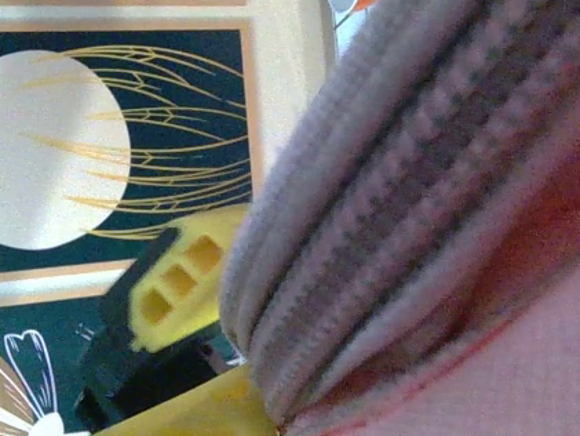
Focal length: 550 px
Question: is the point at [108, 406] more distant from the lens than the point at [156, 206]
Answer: no

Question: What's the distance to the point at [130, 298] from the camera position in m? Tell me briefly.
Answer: Roughly 0.174 metres.

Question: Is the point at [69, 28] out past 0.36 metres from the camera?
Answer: yes

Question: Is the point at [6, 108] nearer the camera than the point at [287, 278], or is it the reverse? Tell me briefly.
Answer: It looks like the point at [287, 278] is nearer.

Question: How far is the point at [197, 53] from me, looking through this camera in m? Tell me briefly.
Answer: It's 0.743 metres away.

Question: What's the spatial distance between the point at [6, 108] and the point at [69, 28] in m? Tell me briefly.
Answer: Roughly 0.132 metres.

